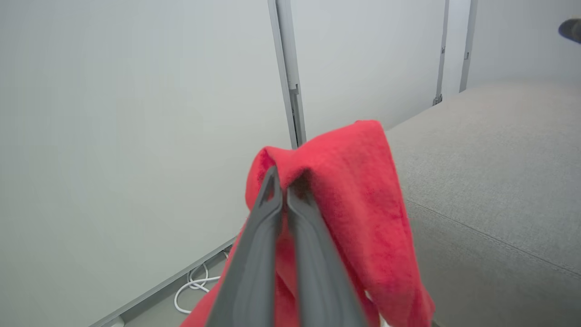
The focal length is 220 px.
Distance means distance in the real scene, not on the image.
distance from the point at (x=505, y=198) to the point at (x=323, y=51): 64.9 cm
the point at (x=431, y=158) distance from lens: 45.6 cm
the point at (x=349, y=70) camera depth: 86.2 cm
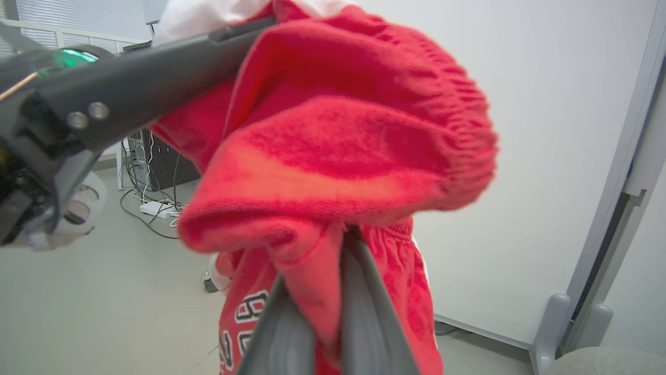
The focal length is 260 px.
distance from the point at (x=156, y=179) to the point at (x=200, y=29): 199.9 cm
the point at (x=187, y=305) distance from lens: 80.4 cm
the point at (x=591, y=228) camera depth: 49.6 cm
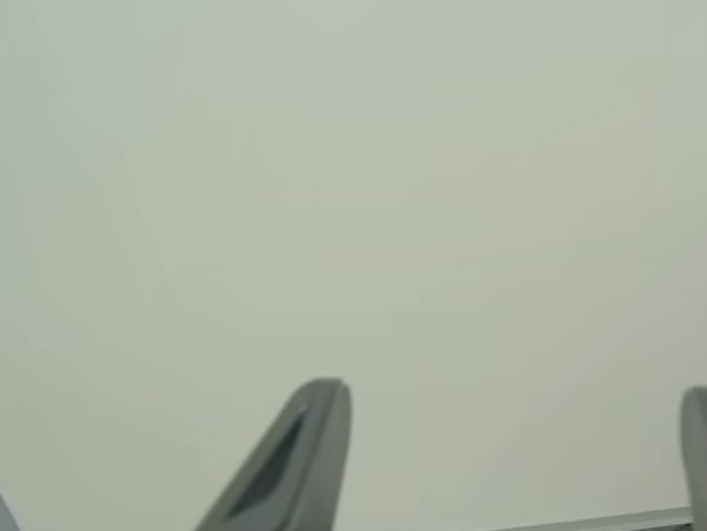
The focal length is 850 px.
distance from the point at (x=606, y=165) to the point at (x=611, y=28): 10.9 cm
the point at (x=606, y=165) distance from lens: 69.9 cm
the point at (x=83, y=122) camera depth: 82.5 cm
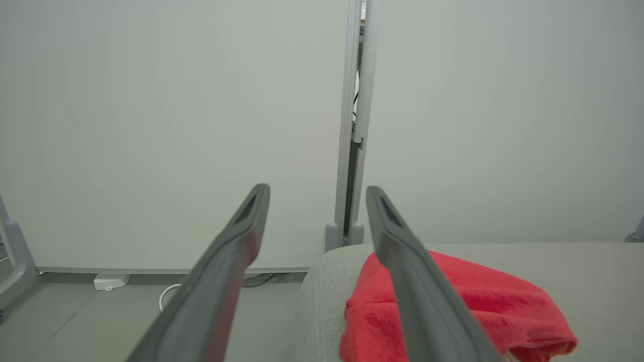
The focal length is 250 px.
distance from the point at (x=241, y=142) to the point at (x=143, y=65): 28.3 cm
the point at (x=167, y=113) distance from lens: 61.0 cm
the point at (x=241, y=142) camera depth: 64.8 cm
